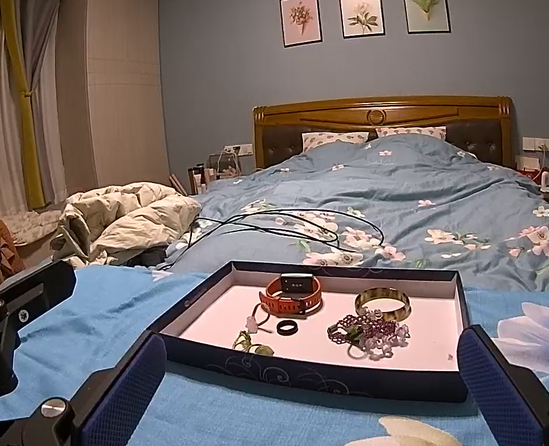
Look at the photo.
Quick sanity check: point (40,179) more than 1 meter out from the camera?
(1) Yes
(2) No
(1)
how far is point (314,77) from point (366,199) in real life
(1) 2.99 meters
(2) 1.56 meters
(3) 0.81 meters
(2)
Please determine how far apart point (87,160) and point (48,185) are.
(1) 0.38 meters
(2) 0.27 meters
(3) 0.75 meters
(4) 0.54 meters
(1)
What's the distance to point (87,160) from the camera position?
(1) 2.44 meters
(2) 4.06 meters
(1)
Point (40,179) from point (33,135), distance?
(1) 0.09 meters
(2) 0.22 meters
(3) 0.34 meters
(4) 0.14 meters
(3)
